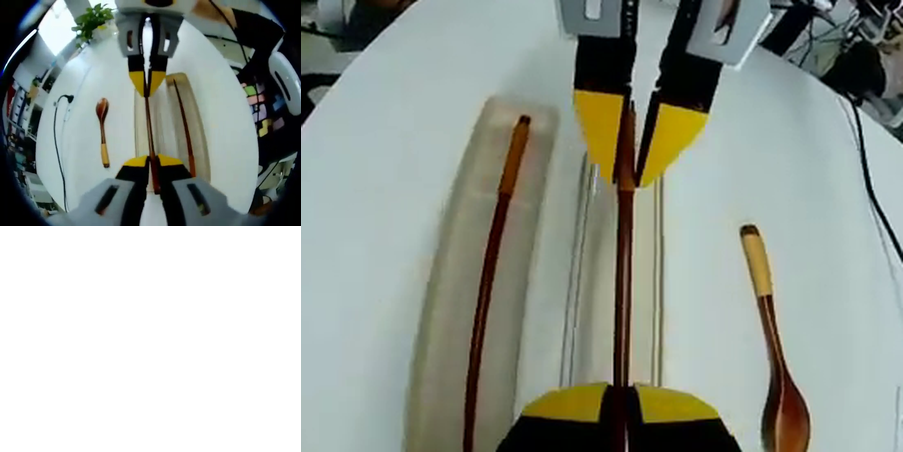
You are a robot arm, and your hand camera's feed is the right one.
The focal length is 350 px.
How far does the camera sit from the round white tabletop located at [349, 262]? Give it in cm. around 15.8 cm
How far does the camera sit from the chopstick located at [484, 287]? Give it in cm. around 17.2 cm
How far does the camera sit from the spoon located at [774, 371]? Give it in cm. around 19.6 cm
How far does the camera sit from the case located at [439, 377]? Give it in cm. around 14.8 cm
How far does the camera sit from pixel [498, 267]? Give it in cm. around 18.2 cm
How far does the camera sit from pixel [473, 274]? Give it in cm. around 17.7 cm
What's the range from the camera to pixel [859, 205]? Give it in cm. around 31.1 cm
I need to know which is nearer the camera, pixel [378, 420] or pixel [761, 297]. pixel [378, 420]
